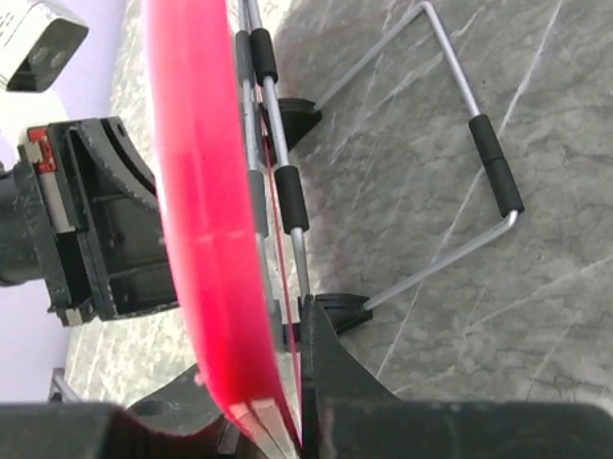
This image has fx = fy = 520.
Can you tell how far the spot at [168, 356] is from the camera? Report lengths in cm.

50.0cm

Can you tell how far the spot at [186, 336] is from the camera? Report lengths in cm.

47.8cm

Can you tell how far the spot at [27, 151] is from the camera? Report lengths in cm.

23.0cm

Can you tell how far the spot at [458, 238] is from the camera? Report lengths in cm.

25.9cm

